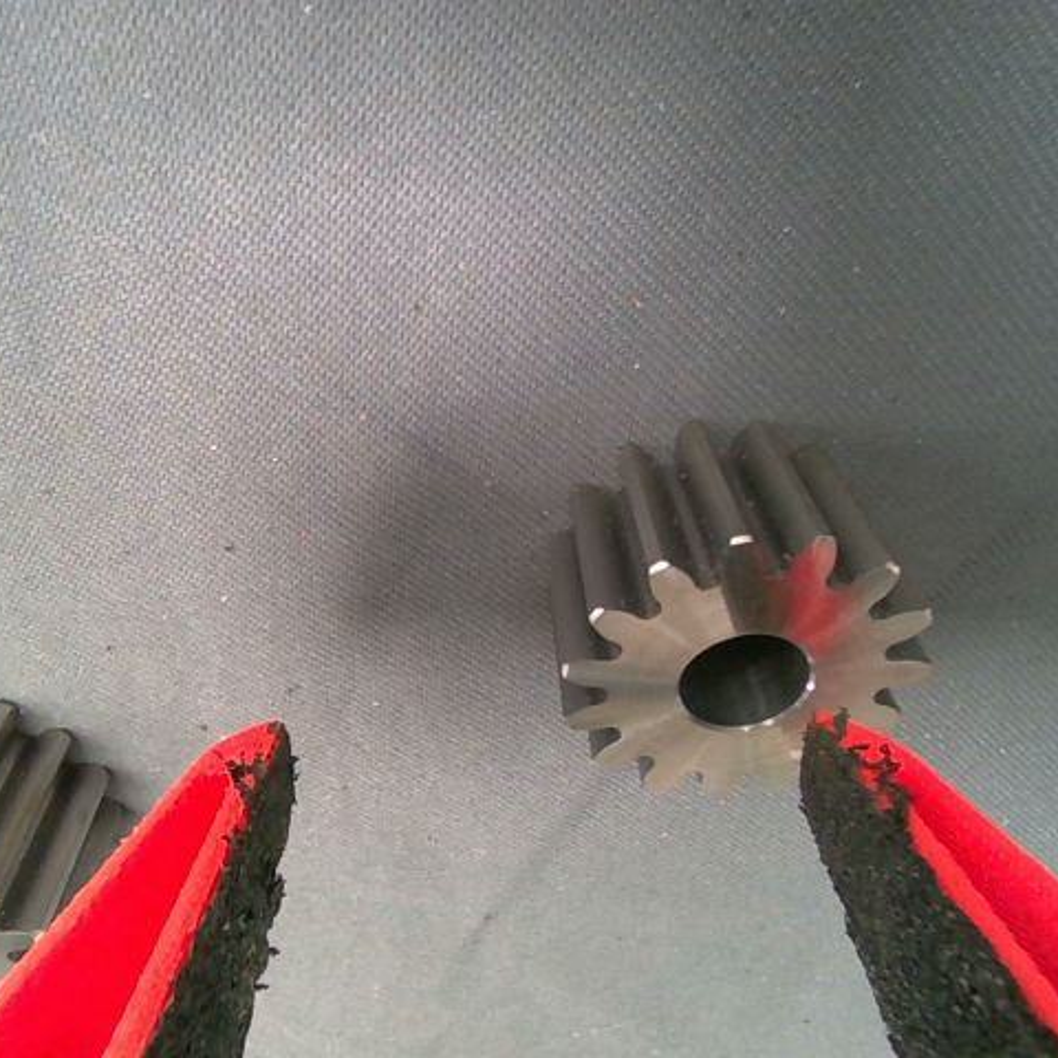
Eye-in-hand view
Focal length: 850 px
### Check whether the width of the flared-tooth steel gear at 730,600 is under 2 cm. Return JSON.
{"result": false}

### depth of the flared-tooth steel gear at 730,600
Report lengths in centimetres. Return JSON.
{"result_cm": 9.0}

